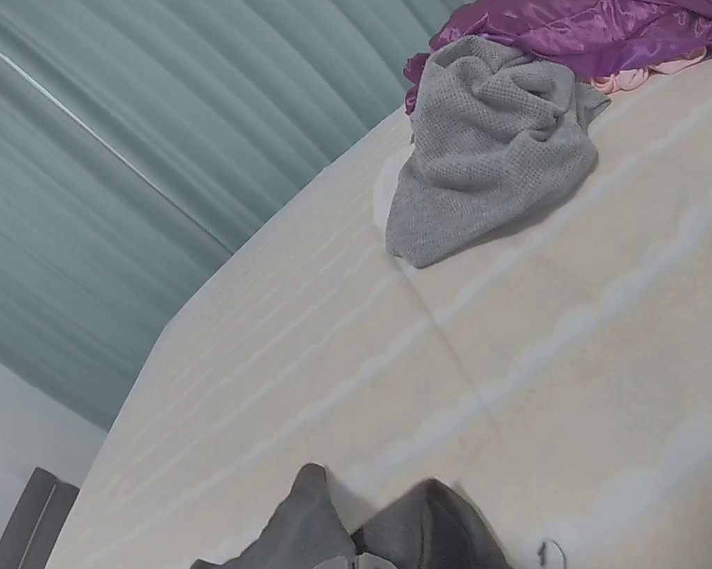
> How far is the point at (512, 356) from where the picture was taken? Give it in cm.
approximately 16.9 centimeters
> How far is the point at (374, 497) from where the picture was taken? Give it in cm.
approximately 15.6 centimeters
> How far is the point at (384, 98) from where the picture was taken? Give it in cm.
approximately 141.4 centimeters
